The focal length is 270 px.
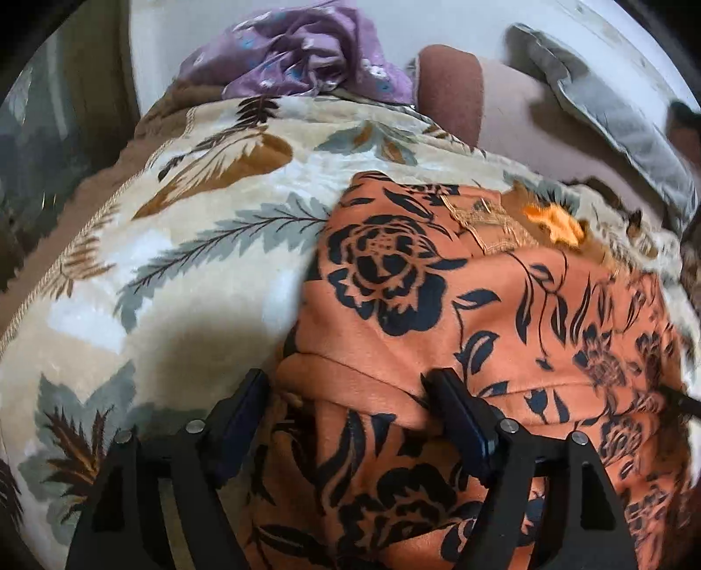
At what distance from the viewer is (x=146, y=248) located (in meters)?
0.166

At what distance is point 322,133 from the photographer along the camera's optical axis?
265mm

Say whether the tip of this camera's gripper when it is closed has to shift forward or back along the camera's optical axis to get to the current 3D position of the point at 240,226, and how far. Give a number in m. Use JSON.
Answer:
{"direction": "forward", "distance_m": 0.050}

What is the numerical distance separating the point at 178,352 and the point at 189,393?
26 millimetres

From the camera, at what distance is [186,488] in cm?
4.5

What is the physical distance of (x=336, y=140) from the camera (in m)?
0.268

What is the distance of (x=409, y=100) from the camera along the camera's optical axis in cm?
34.0

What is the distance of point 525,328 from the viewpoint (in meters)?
0.115

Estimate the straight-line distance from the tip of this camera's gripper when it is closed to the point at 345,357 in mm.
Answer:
31

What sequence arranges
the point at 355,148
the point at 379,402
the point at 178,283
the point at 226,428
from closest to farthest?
1. the point at 226,428
2. the point at 379,402
3. the point at 178,283
4. the point at 355,148

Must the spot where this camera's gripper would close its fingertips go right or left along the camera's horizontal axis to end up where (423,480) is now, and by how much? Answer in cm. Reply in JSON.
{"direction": "right", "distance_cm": 2.9}

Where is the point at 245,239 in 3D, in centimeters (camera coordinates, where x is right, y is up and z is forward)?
(-7.2, 4.3, 17.2)

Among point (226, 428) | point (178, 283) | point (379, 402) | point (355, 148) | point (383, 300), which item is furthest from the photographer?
point (355, 148)

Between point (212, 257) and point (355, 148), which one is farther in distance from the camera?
point (355, 148)

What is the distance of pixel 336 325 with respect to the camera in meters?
0.110

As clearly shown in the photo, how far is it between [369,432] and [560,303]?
0.411 ft

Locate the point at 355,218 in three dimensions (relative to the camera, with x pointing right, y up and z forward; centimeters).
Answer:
(0.3, 4.9, 15.3)

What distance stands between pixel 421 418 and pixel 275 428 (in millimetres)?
59

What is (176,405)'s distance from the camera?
100 mm

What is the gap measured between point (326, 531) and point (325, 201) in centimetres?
21.4

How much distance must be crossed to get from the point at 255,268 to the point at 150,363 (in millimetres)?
85

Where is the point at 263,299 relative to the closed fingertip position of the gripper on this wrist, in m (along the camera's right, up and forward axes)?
(-0.048, 0.036, 0.014)

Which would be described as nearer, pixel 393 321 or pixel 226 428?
pixel 226 428

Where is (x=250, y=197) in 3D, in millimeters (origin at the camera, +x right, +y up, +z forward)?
(-81, 85, 199)

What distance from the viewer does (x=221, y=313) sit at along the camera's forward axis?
0.136m

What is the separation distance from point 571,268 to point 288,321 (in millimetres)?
168

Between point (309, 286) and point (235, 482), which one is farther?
point (309, 286)
